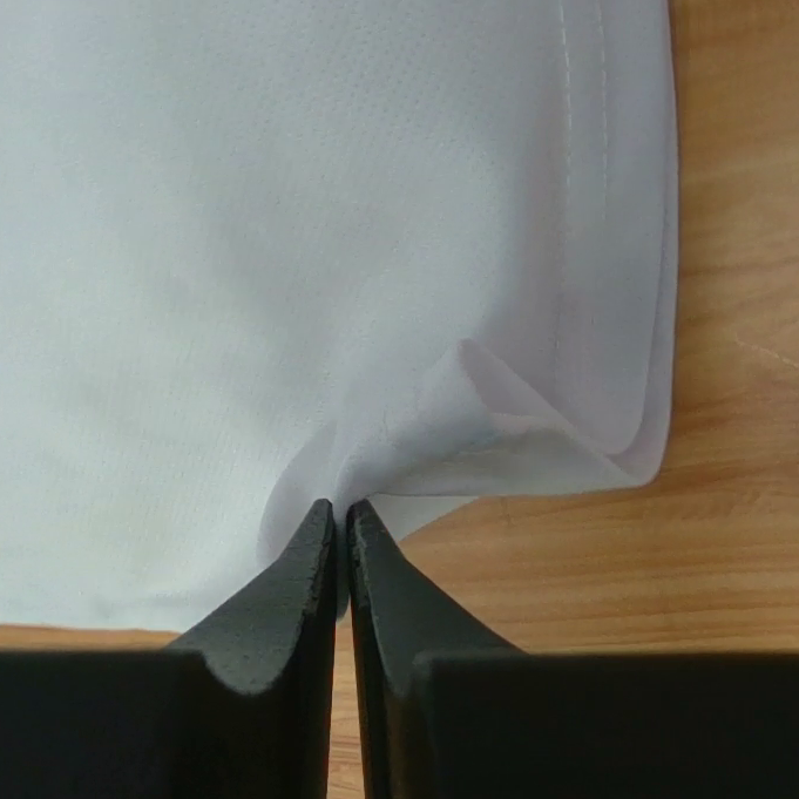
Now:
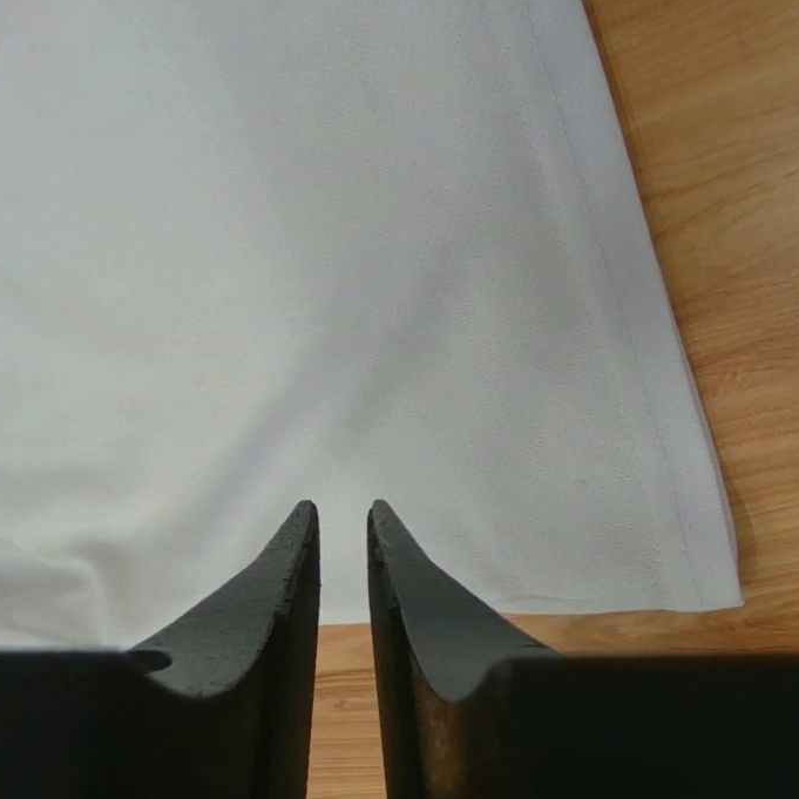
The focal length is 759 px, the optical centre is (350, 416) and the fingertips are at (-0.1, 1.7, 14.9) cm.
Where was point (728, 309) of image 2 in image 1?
[765, 420]
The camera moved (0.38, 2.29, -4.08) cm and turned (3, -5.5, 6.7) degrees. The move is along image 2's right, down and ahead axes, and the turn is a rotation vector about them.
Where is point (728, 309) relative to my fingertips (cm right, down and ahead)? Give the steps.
Same point in image 1: (765, 420)
Lens distortion: small
With the camera's turn undone = (765, 420) rotated by (-3, 5.5, -6.7) degrees = (865, 405)
Parallax in x = 865 - 728 = 137 px
Pixels from centre = 865 - 350 = 515 px
Depth = (focal length · move right - pixels from centre · move ahead) / parallax = (759 · 0.38 - 515 · (-4.08)) / 137 = (288.42 - (-2101.2)) / 137 = 2389.62 / 137 = 17.4 cm
Right of the camera = (x - centre x) · depth / focal length = (728 - 350) · 17.4 / 759 = 8.7 cm
Down from the camera = (y - centre y) · depth / focal length = (309 - 416) · 17.4 / 759 = -2.5 cm
Offset = (right, down, depth) - fingertips = (8.7, -2.5, 17.4) - (-0.1, 1.7, 14.9) = (8.8, -4.2, 2.5) cm
Between the fingers? no
